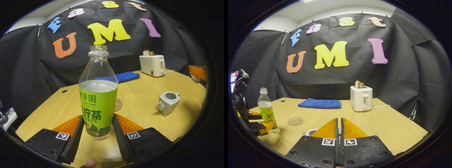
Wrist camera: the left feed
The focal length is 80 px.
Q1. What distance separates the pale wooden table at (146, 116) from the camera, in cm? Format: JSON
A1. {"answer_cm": 18.9}

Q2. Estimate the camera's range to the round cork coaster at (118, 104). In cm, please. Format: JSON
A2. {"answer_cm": 27.2}

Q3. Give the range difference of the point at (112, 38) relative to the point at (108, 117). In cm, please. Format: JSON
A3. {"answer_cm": 43.3}

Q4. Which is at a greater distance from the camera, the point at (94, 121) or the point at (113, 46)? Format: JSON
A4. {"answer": "point at (113, 46)"}

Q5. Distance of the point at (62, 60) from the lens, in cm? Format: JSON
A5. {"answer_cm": 58.1}

